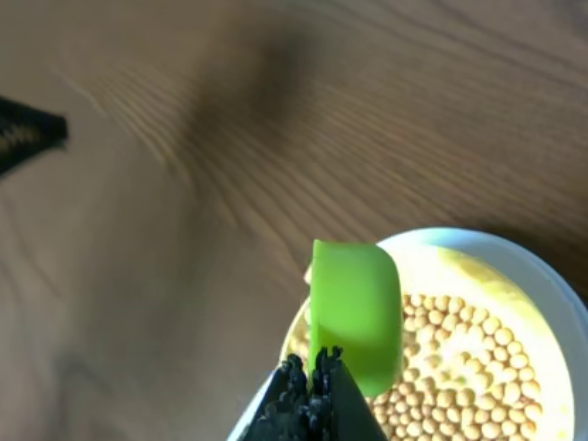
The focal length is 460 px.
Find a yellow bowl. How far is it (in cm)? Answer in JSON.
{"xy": [438, 272], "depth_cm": 19.4}
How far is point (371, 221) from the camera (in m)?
0.313
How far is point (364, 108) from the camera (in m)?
0.350
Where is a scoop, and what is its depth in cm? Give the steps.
Position in the image: (356, 294)
Endpoints: (311, 318), (401, 318)
Apparent size = 401 − 311 = 90 px
True size ≈ 2.3 cm
Distance = focal length × true size / apparent size = 460 × 2.3 / 90 = 11.8 cm
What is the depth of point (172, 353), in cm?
37.5
